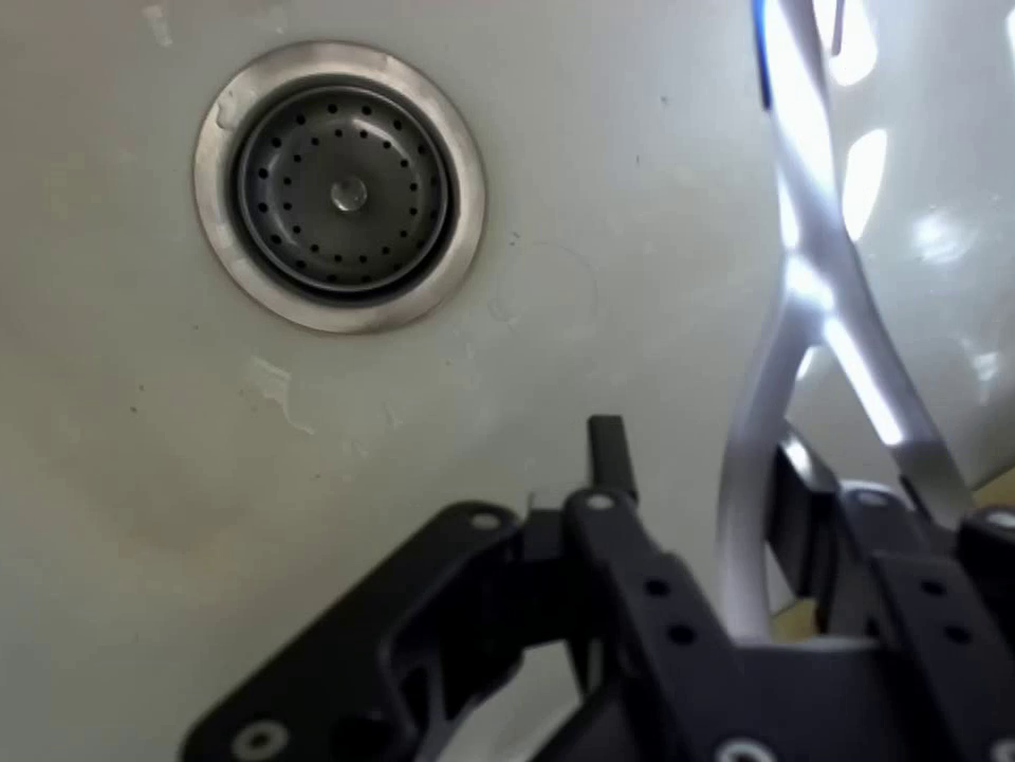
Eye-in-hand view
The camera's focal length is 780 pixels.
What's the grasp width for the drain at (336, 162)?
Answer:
Approximately 4.3in.
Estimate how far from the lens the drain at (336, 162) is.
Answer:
Approximately 11.9in.
